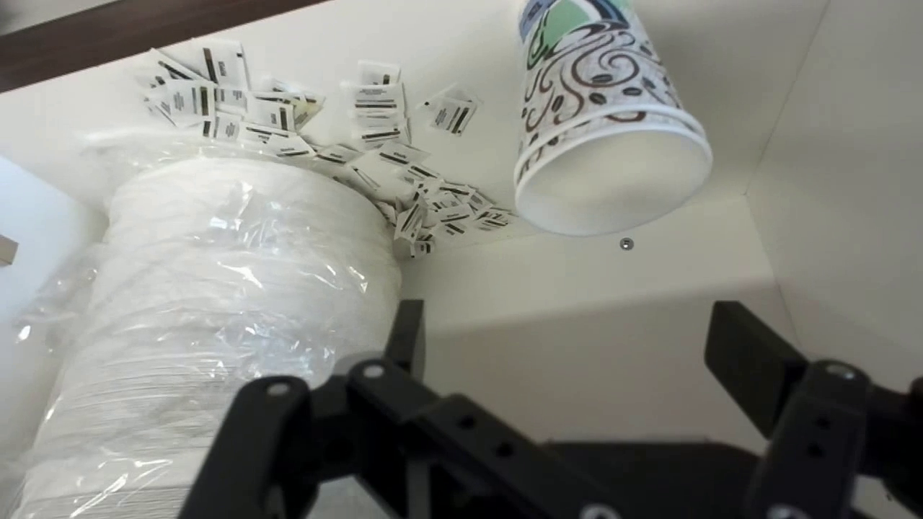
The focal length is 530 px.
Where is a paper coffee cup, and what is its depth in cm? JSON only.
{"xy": [614, 164], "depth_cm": 22.9}
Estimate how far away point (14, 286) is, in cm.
35.4
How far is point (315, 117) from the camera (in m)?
0.362
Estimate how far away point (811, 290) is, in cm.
41.0
